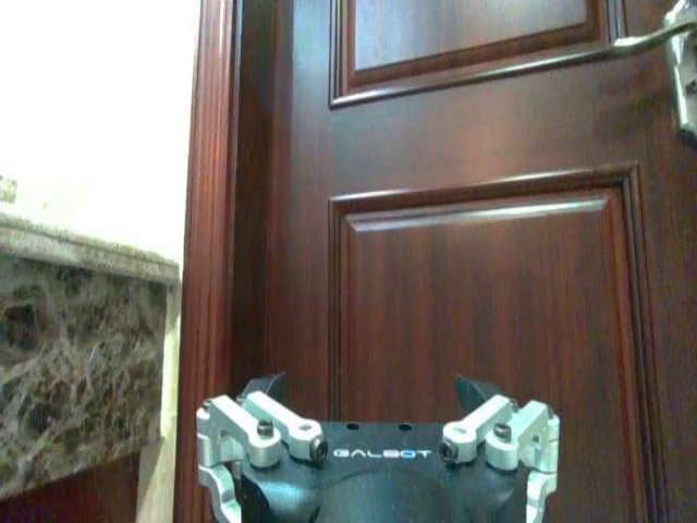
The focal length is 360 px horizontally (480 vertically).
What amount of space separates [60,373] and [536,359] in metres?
0.590

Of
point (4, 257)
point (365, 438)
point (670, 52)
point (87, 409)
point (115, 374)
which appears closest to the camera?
point (365, 438)

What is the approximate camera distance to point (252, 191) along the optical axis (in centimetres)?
57.9

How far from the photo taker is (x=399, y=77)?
0.595 meters

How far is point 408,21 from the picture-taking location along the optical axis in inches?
23.71

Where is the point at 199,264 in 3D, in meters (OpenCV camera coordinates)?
(-0.230, 0.001, 0.524)

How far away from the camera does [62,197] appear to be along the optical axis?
0.619 metres

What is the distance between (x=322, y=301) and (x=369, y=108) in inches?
10.11

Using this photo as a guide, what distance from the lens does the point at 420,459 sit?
4.78 inches

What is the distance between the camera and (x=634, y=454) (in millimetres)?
451

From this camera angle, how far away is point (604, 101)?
50.6 cm

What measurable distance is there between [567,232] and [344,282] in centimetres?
33.3

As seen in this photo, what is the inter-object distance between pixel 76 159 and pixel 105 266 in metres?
0.346

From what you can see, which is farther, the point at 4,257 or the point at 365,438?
the point at 4,257

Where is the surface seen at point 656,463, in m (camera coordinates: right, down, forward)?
(0.380, 0.190, 0.444)

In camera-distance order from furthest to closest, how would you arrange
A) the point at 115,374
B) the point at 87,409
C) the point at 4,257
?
1. the point at 115,374
2. the point at 87,409
3. the point at 4,257

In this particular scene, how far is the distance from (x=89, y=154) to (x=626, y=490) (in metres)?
0.923

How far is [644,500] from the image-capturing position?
1.455ft

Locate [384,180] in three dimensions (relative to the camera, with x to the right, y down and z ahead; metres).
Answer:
(0.050, -0.102, 0.580)

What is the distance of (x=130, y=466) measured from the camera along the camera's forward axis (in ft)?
1.637

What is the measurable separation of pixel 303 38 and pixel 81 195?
17.38 inches

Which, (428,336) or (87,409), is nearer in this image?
(87,409)

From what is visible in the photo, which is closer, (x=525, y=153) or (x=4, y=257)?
(x=4, y=257)
